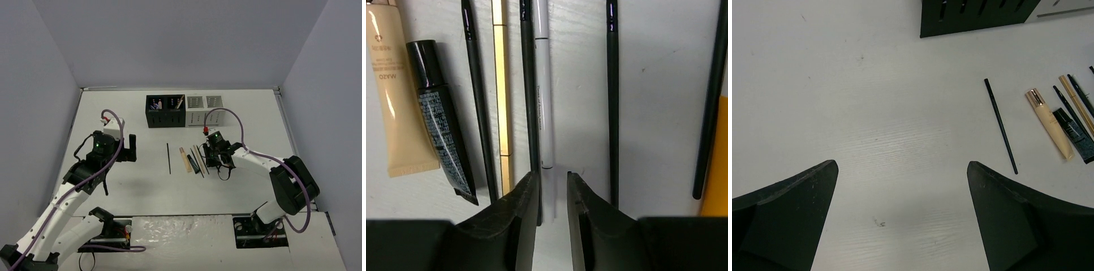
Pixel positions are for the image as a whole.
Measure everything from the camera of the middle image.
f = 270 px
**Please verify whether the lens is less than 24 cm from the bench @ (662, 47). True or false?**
True.

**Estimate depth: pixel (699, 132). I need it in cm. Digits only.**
14.7

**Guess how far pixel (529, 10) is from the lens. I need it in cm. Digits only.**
13.8

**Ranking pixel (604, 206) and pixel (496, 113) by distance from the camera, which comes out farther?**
pixel (496, 113)

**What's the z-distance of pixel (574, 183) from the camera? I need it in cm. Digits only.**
12.3

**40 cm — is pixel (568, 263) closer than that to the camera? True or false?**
True.

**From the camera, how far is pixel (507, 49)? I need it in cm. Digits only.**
14.7

